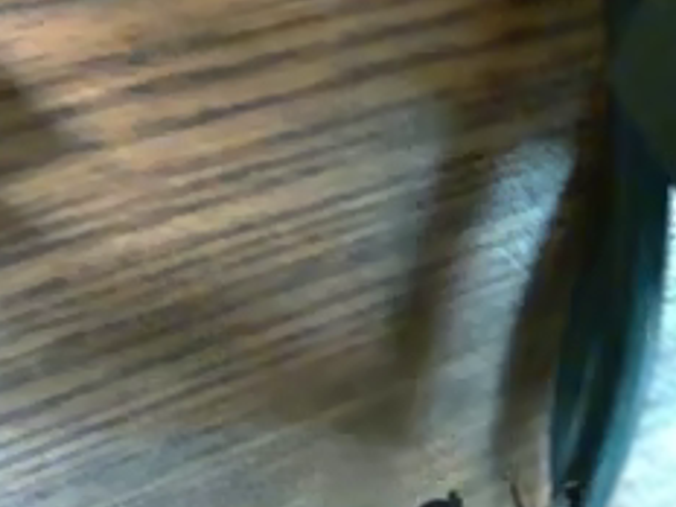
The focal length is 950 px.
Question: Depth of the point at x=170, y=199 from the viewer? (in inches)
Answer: 3 inches.

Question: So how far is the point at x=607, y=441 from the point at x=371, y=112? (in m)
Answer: 0.05 metres.

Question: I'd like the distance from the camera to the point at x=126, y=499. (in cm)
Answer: 9 centimetres.

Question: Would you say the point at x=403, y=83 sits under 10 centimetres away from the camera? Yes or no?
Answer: Yes.

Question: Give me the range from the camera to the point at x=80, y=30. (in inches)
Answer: 3 inches.

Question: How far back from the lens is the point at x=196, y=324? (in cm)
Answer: 9 centimetres.

